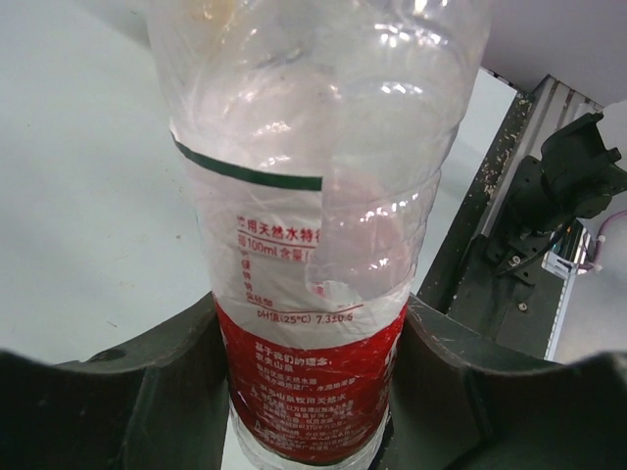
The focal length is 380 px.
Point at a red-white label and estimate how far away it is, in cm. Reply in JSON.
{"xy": [314, 403], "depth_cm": 9.6}
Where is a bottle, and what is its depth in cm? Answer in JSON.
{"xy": [318, 110], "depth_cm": 6.4}
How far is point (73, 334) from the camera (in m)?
0.341
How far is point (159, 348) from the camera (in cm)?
8.3
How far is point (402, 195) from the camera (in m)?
0.076
